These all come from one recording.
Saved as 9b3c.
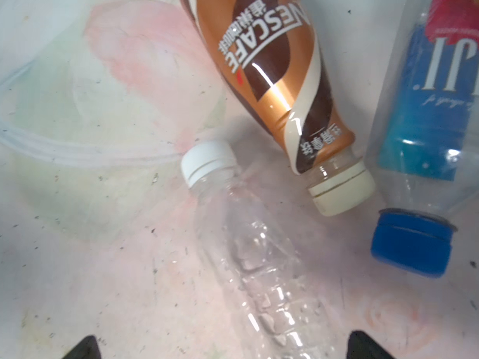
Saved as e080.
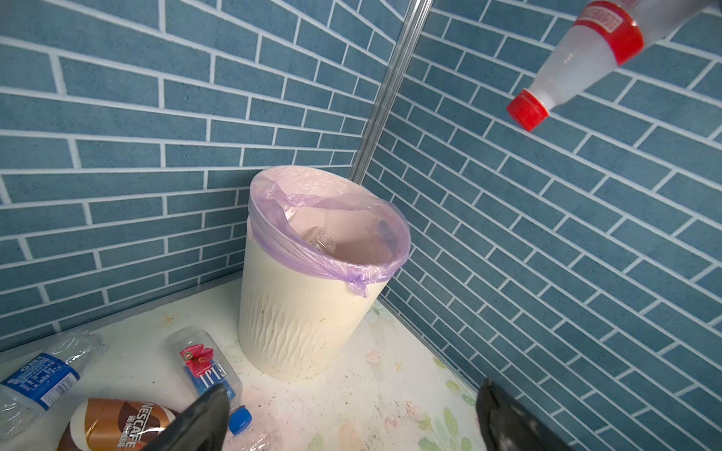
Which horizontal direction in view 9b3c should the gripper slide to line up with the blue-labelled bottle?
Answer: Right
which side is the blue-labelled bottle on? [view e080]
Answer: Left
